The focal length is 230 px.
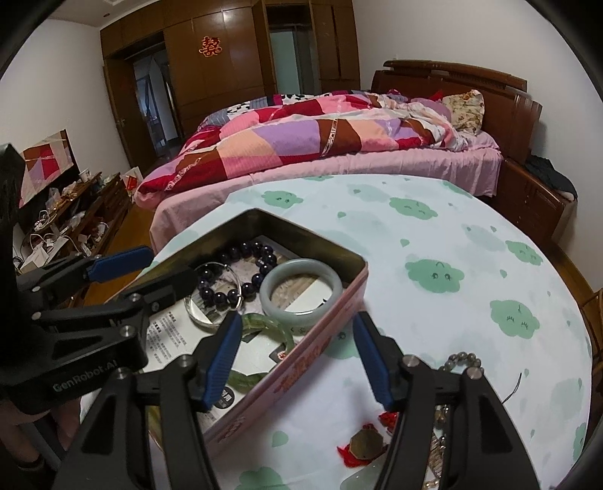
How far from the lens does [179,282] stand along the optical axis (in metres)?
0.13

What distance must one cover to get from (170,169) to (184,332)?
817mm

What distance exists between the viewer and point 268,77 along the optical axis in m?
2.32

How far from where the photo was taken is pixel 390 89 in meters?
1.82

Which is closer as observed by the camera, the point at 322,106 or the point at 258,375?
the point at 258,375

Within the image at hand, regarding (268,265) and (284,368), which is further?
(268,265)

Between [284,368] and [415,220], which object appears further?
[415,220]

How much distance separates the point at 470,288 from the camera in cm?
18.4

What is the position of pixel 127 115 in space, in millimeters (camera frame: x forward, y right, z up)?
(2224, -2426, 2062)

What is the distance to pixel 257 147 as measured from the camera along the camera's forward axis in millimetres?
778

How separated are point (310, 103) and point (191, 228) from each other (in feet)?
3.50

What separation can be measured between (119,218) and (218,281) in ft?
6.95

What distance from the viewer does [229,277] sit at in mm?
235

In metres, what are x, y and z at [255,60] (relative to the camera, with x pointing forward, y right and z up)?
(2.193, -0.510, 2.592)

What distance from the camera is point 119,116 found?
6.608 ft

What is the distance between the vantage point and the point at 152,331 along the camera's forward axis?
182 mm

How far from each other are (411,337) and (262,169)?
767 millimetres

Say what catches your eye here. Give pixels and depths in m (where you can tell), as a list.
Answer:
- pale jade bangle (275, 302)
- bead string (460, 360)
- patchwork quilt (320, 136): 0.813 m
- dark purple bead bracelet (260, 253)
- red-tasselled charm (368, 443): 0.108 m
- pink metal tin (320, 339): 0.149 m
